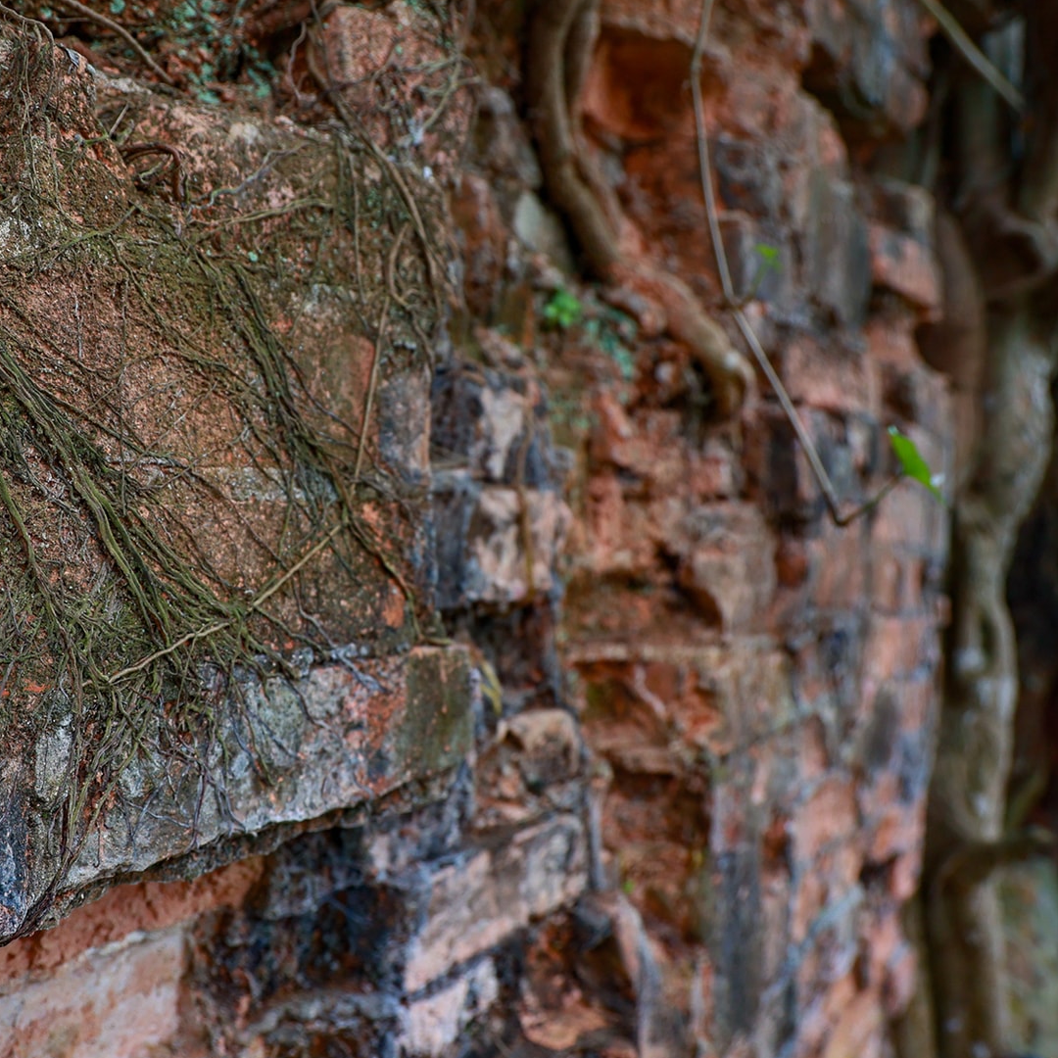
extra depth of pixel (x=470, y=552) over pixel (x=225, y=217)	0.12 m
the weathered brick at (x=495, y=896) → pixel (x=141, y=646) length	0.31 m
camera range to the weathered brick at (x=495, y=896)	0.75 m
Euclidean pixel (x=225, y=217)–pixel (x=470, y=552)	0.24 m
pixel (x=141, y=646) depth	0.57 m
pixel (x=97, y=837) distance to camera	0.55 m
